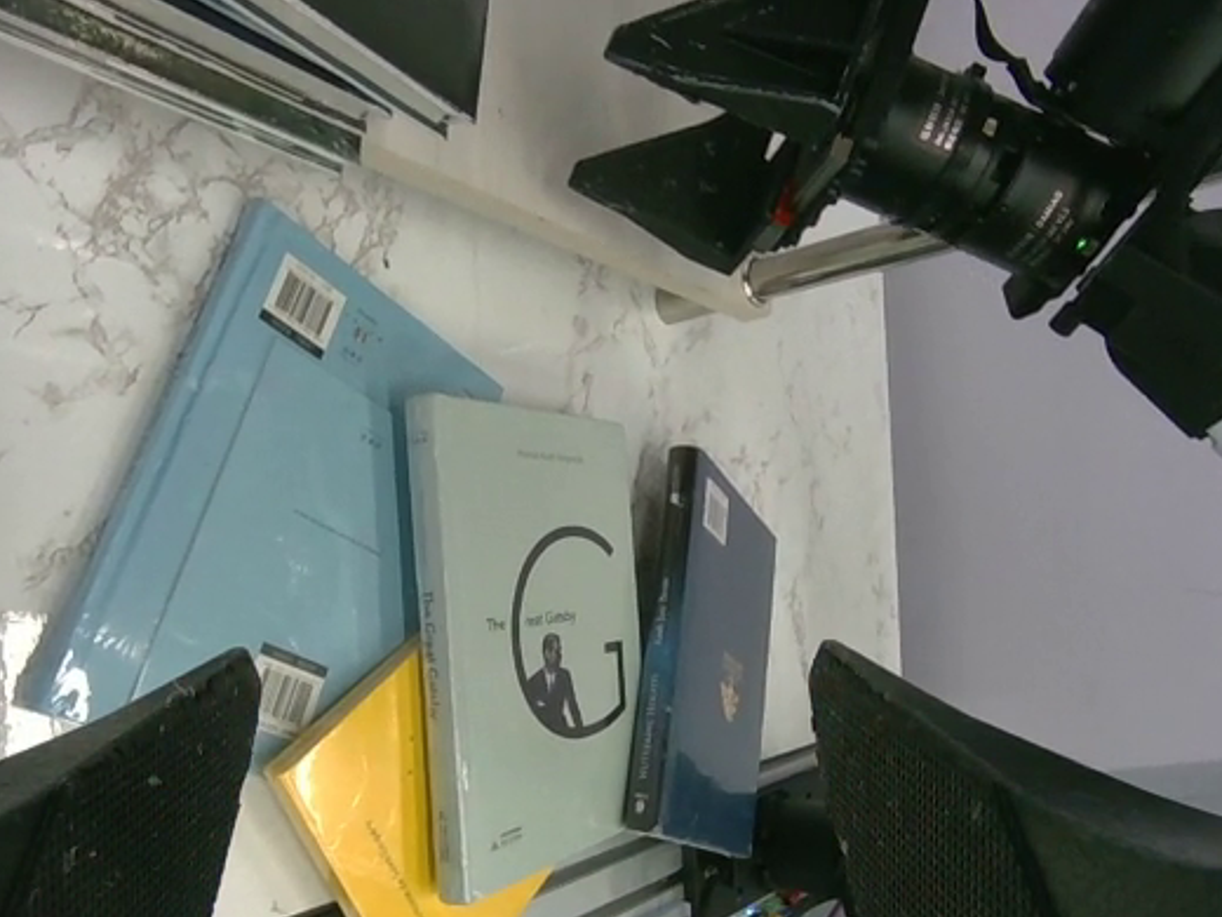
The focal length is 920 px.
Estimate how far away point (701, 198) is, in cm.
40.2
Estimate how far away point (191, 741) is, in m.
0.12
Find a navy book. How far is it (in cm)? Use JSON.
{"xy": [701, 708], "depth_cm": 52.1}
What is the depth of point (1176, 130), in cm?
31.4
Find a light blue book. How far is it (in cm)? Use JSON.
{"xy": [257, 532], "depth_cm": 36.3}
